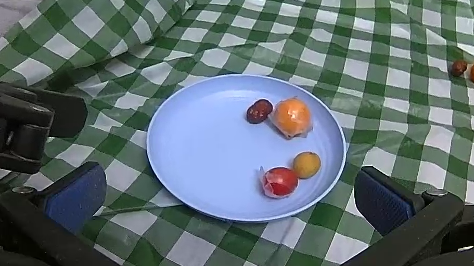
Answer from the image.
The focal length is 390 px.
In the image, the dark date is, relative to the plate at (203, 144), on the right.
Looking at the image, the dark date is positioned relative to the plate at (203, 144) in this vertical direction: up.
